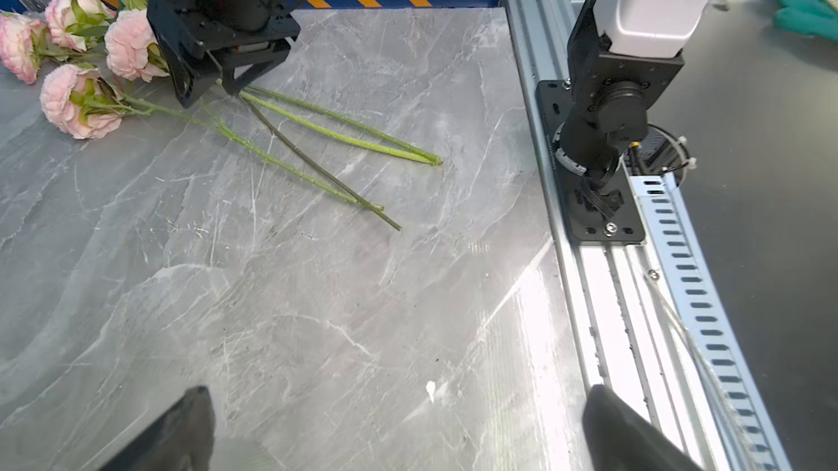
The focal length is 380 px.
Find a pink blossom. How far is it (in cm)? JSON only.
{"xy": [14, 35], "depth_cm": 44.9}
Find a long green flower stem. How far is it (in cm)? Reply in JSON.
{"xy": [430, 159], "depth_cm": 40.7}
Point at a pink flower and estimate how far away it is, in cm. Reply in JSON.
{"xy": [130, 35], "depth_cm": 40.0}
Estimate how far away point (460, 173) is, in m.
0.406
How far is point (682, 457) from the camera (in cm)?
7.0
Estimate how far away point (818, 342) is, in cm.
31.7
